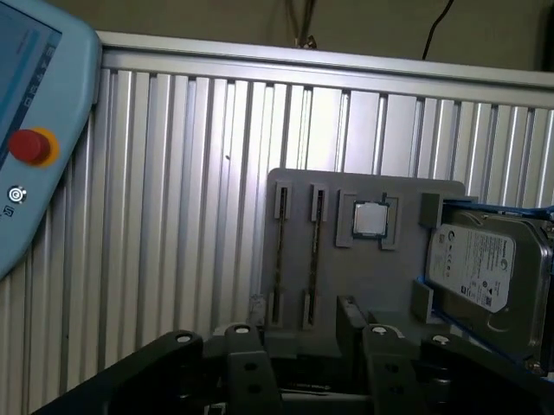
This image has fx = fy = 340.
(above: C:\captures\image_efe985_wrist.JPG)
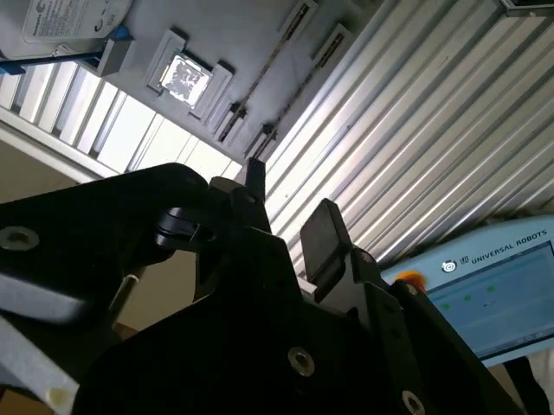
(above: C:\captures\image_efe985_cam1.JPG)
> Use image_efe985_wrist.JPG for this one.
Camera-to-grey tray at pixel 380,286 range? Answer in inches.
14 inches.
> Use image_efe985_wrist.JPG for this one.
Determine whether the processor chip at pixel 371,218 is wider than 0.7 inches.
Yes.
